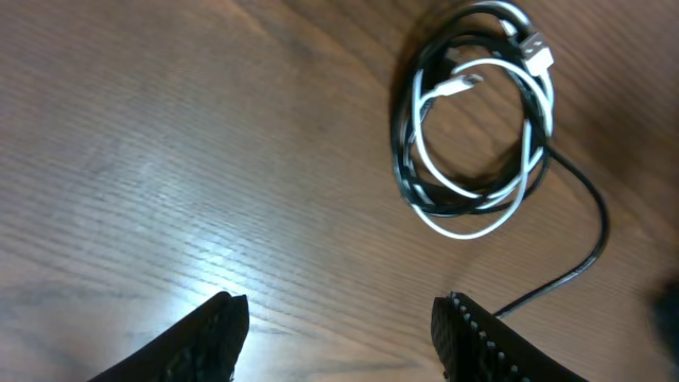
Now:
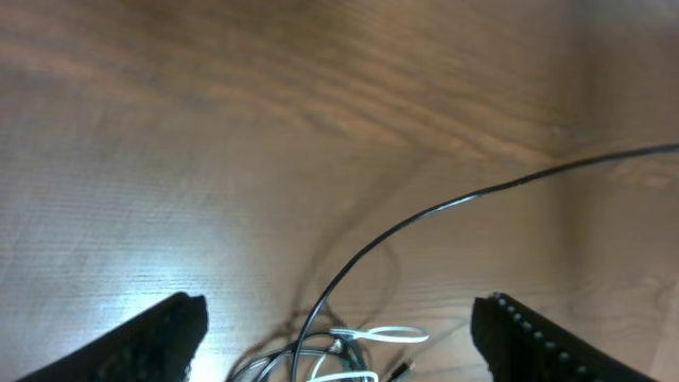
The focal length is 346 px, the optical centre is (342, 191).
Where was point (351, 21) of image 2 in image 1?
[571, 65]
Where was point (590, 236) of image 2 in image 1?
out of view
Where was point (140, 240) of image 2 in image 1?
[318, 210]
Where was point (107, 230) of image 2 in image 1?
[298, 192]
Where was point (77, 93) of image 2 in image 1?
[324, 70]
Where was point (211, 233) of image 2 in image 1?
[374, 225]
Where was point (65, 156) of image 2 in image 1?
[294, 119]
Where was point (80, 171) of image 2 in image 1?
[299, 135]
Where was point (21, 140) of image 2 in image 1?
[271, 97]
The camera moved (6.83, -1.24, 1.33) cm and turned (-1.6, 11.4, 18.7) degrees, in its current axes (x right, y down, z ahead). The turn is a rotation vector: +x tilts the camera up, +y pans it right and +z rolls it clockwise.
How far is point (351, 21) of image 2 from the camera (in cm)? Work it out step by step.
Same point in image 1: (571, 65)
Lens distortion: small
Without the rotation = (571, 65) rotated by (1.6, -11.4, -18.7) degrees = (438, 15)
Parallax in x = 438 - 351 = 87 px
Pixels from centre = 438 - 342 = 96 px
Depth = (focal length * move right - pixels from centre * move ahead) / parallax = (346 * 6.83 - 96 * 1.33) / 87 = (2363.18 - 127.68) / 87 = 2235.5 / 87 = 25.7 cm
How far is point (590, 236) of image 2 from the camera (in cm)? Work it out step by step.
Same point in image 1: out of view, so can't triangulate
Depth by eye ~ 48.9 cm
